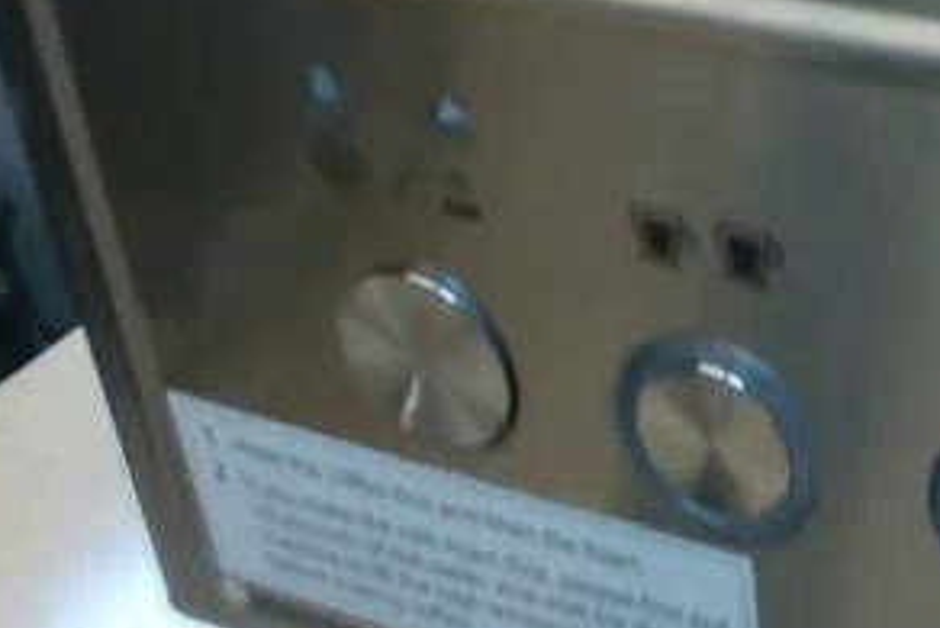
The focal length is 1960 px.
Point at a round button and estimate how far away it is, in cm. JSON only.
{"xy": [423, 349], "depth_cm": 18.1}
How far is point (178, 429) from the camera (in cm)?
20.9
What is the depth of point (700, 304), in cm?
16.2
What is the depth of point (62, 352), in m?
0.702
